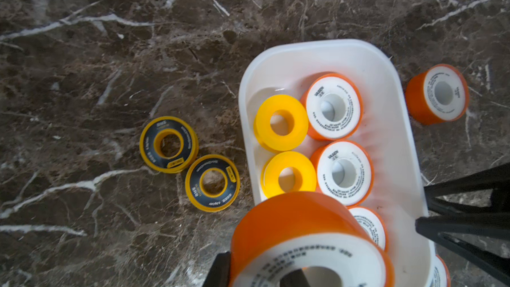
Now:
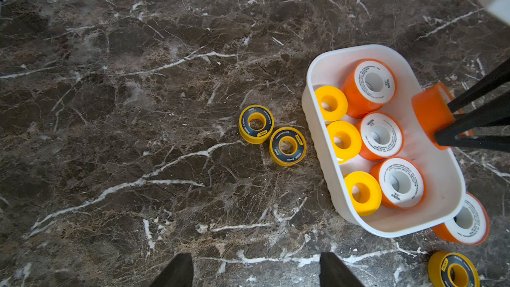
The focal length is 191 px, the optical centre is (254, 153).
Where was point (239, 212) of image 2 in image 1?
[137, 272]
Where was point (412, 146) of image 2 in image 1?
[382, 191]
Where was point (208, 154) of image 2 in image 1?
[95, 186]
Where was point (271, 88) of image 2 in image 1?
[203, 86]
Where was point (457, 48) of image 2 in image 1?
[466, 48]
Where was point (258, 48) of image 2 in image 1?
[188, 17]
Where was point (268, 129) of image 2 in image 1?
[185, 157]
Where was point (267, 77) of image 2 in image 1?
[198, 68]
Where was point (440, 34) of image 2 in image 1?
[450, 24]
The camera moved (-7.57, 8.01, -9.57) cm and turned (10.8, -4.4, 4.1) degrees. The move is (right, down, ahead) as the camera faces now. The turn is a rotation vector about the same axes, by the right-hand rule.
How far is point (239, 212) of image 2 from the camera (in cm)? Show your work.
Same point in image 1: (137, 272)
Lens distortion: small, but non-square pixels can throw off triangulation
Estimated depth ~ 27.7 cm
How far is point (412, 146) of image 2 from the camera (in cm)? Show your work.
Same point in image 1: (382, 191)
Lens distortion: small
Without the rotation = (382, 191) rotated by (-10.8, 4.4, -4.1) degrees = (417, 223)
Parallax in y = 223 - 146 = 77 px
Pixels from centre = 223 - 153 = 70 px
Depth = (focal length * move down - pixels from centre * move ahead) / parallax = (191 * 8.01 - 70 * (-9.57)) / 77 = (1529.91 - (-669.9)) / 77 = 2199.81 / 77 = 28.6 cm
